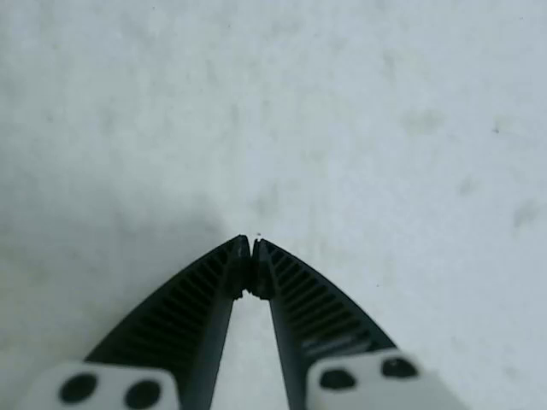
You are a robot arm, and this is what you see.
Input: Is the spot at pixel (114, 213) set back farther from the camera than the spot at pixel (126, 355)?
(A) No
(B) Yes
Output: B
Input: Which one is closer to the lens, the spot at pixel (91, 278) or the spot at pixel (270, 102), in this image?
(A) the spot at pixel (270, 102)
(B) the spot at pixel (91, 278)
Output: B
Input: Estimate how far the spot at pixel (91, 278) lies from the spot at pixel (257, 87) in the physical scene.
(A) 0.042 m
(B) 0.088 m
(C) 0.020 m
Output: B
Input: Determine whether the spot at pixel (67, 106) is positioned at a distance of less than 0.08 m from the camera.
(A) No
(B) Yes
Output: A
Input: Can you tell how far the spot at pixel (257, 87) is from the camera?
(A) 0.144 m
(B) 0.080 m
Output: A
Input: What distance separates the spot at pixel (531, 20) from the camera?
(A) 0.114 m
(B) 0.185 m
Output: B
